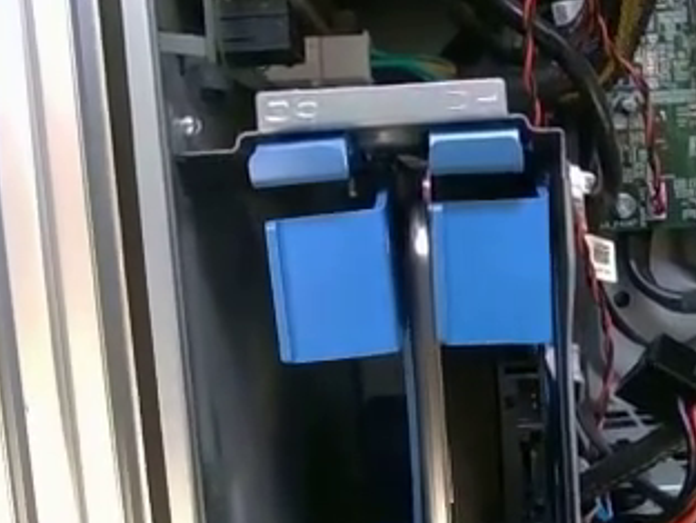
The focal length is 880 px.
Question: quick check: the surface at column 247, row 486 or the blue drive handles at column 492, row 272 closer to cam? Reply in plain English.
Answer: It looks like the blue drive handles at column 492, row 272 is nearer.

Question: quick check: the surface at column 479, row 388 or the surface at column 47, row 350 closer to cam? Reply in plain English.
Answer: It looks like the surface at column 479, row 388 is nearer.

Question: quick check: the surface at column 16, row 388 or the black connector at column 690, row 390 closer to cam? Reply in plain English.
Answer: It looks like the black connector at column 690, row 390 is nearer.

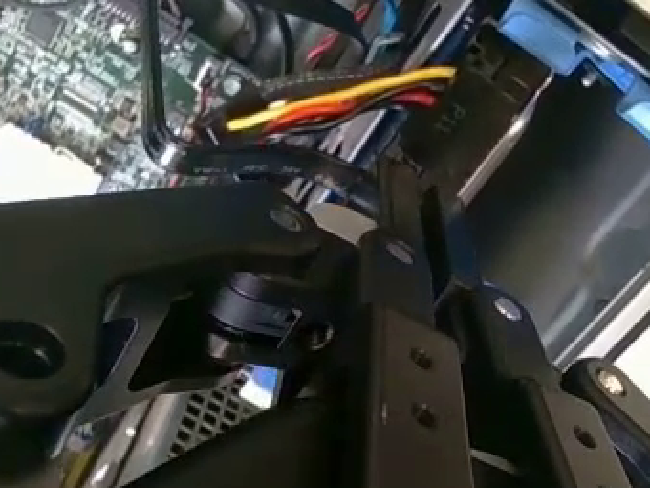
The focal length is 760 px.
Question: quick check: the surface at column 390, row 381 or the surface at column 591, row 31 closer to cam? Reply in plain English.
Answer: It looks like the surface at column 390, row 381 is nearer.

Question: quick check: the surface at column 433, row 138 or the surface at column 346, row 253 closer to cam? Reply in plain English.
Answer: It looks like the surface at column 346, row 253 is nearer.

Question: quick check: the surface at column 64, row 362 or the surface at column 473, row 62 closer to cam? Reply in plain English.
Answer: It looks like the surface at column 64, row 362 is nearer.

